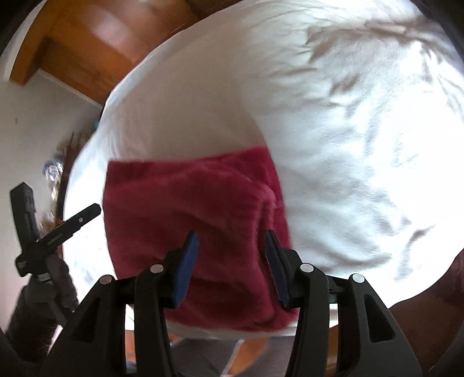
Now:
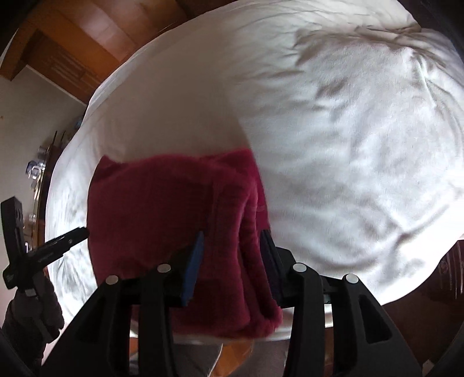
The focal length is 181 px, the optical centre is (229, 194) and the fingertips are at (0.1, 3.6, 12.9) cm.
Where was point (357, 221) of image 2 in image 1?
[372, 217]
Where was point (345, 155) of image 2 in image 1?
[360, 151]
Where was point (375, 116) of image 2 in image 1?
[388, 111]
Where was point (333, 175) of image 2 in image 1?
[348, 171]
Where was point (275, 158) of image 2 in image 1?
[291, 154]
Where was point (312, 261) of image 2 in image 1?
[327, 257]
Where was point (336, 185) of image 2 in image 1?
[351, 181]
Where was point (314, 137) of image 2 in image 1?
[329, 134]
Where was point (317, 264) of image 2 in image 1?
[332, 260]
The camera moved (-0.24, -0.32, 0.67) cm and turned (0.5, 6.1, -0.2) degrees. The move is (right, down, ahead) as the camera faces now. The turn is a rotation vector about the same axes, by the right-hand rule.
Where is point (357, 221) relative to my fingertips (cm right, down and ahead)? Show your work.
In image 1: (372, 217)
Lens distortion: too large to triangulate
Estimated depth: about 20.3 cm
Right of the camera: about 17.7 cm
Down from the camera: about 3.7 cm
From the fingertips = (right, down, depth) - fingertips = (17.7, 3.7, 20.3) - (0.1, 3.6, 12.9) = (17.6, 0.1, 7.4) cm
Would the fingertips close on that exact spot? no
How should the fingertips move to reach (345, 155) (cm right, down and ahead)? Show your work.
In image 1: (360, 151)
Lens distortion: too large to triangulate
Estimated depth: about 20.8 cm
Right of the camera: about 16.0 cm
Down from the camera: about -5.3 cm
From the fingertips = (right, down, depth) - fingertips = (16.0, -5.3, 20.8) - (0.1, 3.6, 12.9) = (15.9, -8.9, 7.9) cm
Would the fingertips close on that exact spot? no
